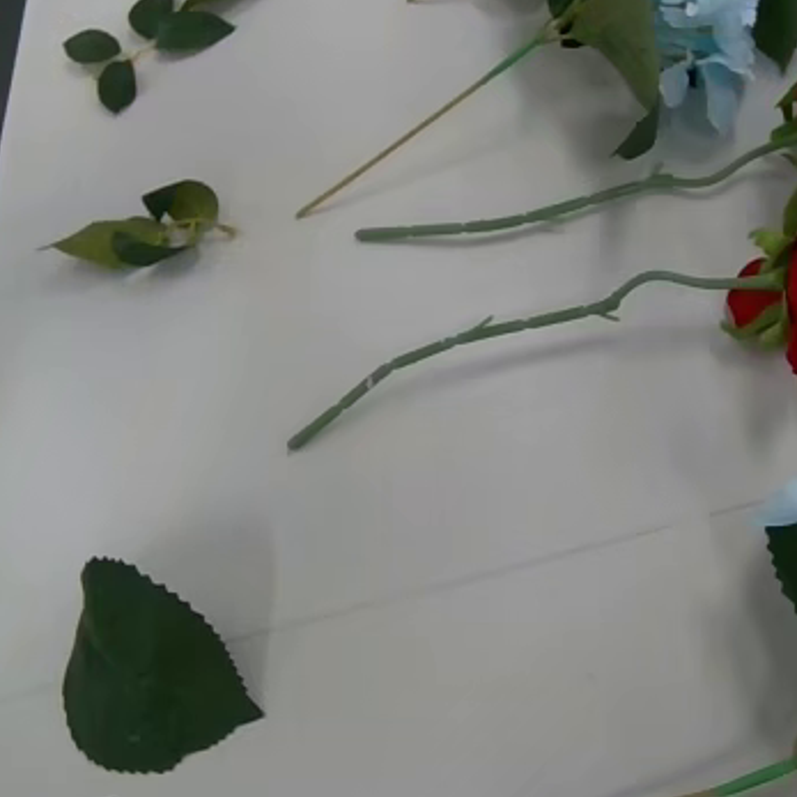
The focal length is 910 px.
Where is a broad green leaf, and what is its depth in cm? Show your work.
Location: (136, 678)
Edges: (83, 576), (184, 756)
Apparent size = √((184 - 83)² + (756 - 576)²) = 206 px
Real size ≈ 8.6 cm
Depth = focal length × real size / apparent size = 910 × 8.6 / 206 = 38.0 cm
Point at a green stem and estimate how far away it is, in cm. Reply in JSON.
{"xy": [612, 304], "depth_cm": 43.2}
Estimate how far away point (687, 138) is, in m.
0.474
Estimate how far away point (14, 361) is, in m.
0.508
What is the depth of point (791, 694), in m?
0.329
